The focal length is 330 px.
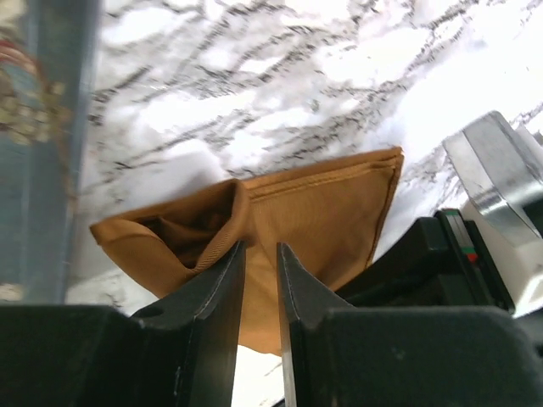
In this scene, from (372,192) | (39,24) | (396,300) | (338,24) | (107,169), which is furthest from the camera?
(372,192)

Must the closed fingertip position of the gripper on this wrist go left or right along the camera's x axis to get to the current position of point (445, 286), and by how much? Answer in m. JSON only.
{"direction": "right", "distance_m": 0.083}

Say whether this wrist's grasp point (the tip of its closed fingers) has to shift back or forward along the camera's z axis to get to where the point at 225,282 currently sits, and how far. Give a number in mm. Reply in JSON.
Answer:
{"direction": "back", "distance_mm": 53}

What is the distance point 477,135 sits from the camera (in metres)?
0.129

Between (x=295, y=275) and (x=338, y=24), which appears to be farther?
(x=338, y=24)

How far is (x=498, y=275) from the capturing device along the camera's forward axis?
0.485 ft

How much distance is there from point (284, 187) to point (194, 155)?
54 mm

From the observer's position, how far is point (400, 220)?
0.278 meters

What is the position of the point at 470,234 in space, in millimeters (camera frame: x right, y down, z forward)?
(98, 13, 165)

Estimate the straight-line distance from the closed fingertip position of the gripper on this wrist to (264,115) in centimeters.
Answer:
6.0

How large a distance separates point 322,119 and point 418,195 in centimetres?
14.5

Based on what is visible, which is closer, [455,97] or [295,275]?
[295,275]

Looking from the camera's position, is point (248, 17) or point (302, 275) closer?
point (302, 275)

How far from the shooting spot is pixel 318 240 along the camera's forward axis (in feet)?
0.702

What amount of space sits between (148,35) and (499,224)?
139 mm

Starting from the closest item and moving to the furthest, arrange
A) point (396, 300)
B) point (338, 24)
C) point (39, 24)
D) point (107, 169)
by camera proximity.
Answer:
point (39, 24) < point (107, 169) < point (338, 24) < point (396, 300)

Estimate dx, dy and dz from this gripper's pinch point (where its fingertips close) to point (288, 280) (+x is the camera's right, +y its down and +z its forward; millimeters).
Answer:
(11, 3, -51)

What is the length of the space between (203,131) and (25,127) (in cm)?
5.9

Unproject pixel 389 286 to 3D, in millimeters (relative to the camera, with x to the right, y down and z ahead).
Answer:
(65, 44, 185)

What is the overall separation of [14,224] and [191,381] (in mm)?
88

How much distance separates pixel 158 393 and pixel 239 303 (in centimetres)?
7.7

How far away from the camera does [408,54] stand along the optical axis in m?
0.186

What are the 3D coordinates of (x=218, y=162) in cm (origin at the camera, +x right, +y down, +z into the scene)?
(-2.5, -2.0, 14.7)

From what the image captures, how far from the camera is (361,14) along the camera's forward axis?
0.505 ft

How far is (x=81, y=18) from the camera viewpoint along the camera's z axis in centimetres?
8.3

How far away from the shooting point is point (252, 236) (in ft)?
0.540

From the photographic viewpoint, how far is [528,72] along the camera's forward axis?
11.25 inches
